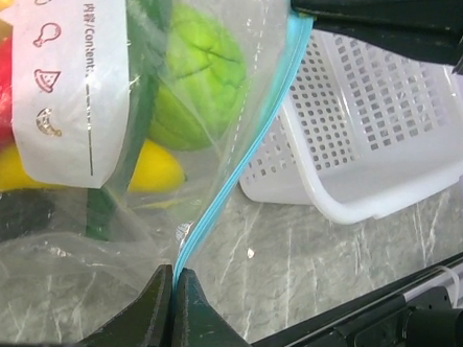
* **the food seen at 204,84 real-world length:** 5.9 cm
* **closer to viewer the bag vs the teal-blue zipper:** The bag
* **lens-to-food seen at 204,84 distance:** 17.7 cm
